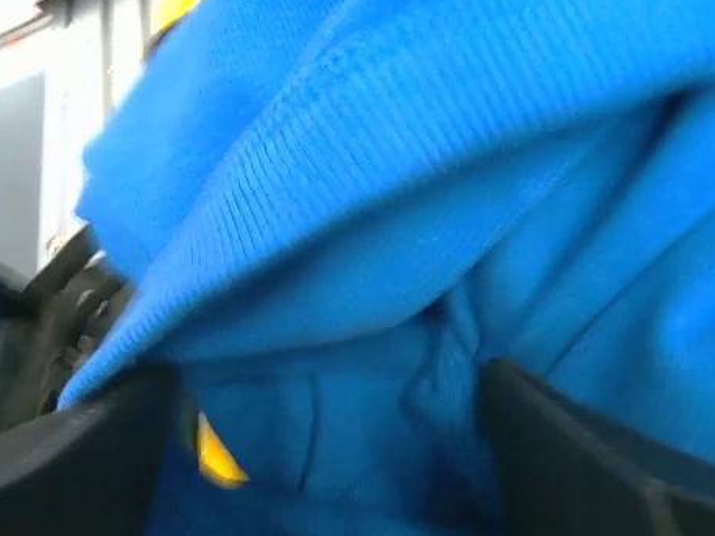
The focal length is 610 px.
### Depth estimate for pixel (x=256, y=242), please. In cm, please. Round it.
10 centimetres

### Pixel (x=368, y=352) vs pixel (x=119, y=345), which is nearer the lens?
pixel (x=119, y=345)

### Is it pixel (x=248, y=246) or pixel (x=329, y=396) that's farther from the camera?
pixel (x=329, y=396)

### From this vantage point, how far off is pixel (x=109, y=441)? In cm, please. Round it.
11 centimetres

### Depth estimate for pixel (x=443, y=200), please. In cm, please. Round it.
11 centimetres

